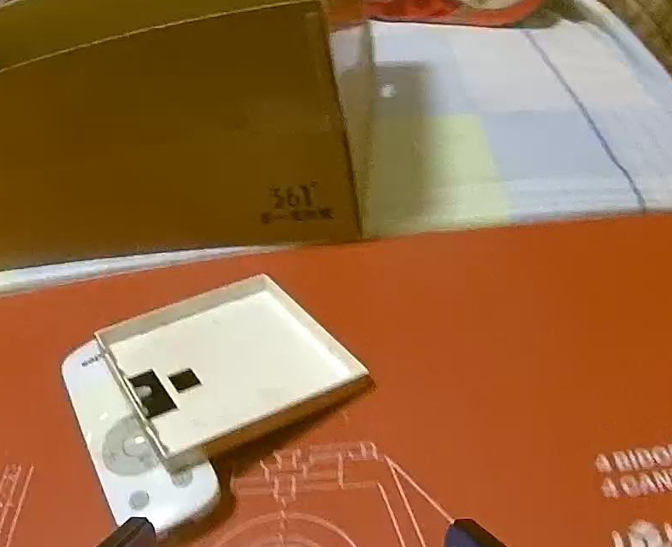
**Depth reading at pixel (631,509)?
[a] 19.5 cm
[b] 40.9 cm**
[a] 19.5 cm

**Okay, pixel (259,87) versus pixel (274,271): which one's closer to the camera?
[a] pixel (274,271)
[b] pixel (259,87)**
[b] pixel (259,87)

**Pixel (610,282) or pixel (168,276): which one is nearer the camera?
[a] pixel (168,276)
[b] pixel (610,282)**
[b] pixel (610,282)

**what depth is pixel (243,280) at
[a] 19.4 cm
[b] 32.2 cm
[c] 11.7 cm**
[b] 32.2 cm

**So how far away from us is pixel (257,196) in this picture?
[a] 15.4 cm
[b] 7.4 cm
[c] 31.9 cm**
[c] 31.9 cm

